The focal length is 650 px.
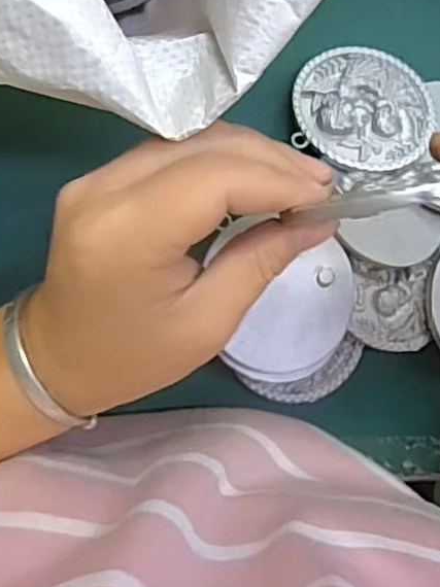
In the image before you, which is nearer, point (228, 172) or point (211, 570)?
point (228, 172)

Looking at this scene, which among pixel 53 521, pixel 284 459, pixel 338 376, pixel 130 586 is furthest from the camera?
pixel 338 376

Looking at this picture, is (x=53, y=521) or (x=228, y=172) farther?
(x=53, y=521)

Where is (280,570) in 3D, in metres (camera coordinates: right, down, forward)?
(0.019, 0.089, 0.229)

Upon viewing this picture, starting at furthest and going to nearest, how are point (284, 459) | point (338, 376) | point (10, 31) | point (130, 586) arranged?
point (338, 376), point (284, 459), point (130, 586), point (10, 31)

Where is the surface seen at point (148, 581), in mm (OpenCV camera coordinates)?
(-23, 88, 217)

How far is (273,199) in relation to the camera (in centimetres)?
19.0

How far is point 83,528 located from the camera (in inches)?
8.56

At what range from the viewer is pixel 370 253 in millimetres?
317

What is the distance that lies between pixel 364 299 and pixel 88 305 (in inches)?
7.00

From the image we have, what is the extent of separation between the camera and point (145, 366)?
0.692 feet

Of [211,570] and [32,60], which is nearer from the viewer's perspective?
[32,60]

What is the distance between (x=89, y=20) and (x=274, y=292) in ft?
0.568

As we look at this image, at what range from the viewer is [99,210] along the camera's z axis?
0.593 ft

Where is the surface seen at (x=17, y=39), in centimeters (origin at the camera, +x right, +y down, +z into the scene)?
(-5.6, -7.0, 16.7)

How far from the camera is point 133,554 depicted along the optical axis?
0.217 m

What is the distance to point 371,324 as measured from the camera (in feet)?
1.078

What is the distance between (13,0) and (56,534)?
0.161 meters

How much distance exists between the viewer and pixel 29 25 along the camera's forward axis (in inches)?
6.46

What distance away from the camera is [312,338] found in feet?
1.023

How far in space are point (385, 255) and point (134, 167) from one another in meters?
0.168

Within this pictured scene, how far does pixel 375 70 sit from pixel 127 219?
0.704 ft
